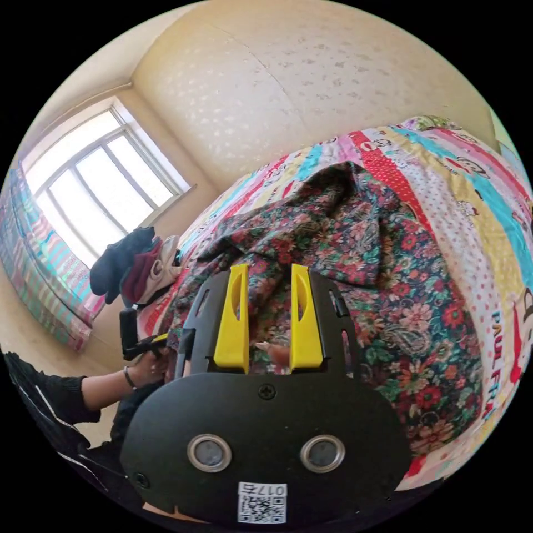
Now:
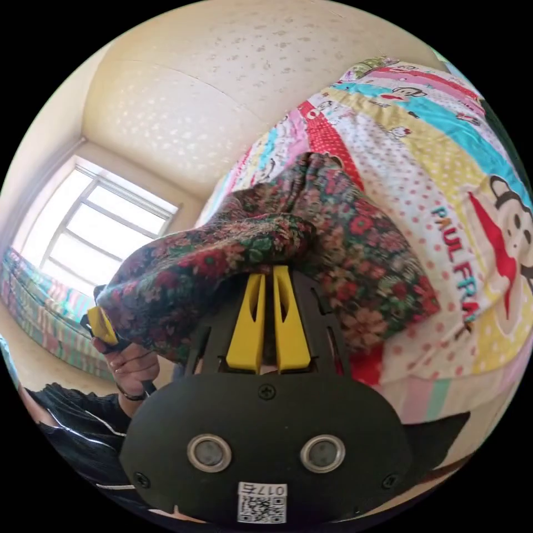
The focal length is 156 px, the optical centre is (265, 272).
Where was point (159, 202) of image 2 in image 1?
[174, 175]
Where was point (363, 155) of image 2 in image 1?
[437, 217]
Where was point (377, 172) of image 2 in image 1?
[453, 246]
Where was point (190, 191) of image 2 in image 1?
[209, 176]
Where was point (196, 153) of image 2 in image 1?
[230, 140]
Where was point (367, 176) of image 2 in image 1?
[444, 247]
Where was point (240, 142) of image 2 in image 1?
[279, 146]
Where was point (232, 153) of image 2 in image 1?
[266, 154]
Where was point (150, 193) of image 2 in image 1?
[169, 163]
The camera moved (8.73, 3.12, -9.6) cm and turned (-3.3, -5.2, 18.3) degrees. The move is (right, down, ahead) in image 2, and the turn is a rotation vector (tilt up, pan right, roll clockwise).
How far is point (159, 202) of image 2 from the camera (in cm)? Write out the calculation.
Same point in image 1: (174, 175)
Lens distortion: too large to triangulate
Depth ≈ 166.6 cm
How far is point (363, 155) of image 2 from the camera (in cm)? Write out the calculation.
Same point in image 1: (437, 217)
Lens distortion: too large to triangulate
Depth ≈ 22.9 cm
